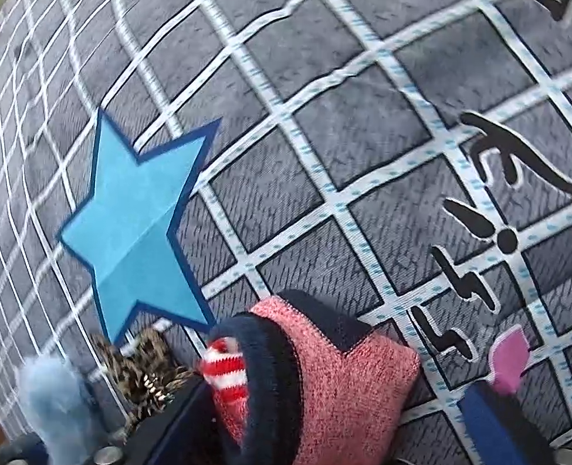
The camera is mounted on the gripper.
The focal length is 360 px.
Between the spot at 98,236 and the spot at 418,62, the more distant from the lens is the spot at 98,236.
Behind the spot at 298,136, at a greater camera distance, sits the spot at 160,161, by 3 cm.
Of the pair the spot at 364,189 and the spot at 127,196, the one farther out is the spot at 127,196.
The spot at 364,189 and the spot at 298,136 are 3 cm apart.
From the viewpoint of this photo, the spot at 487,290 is 10 cm away.
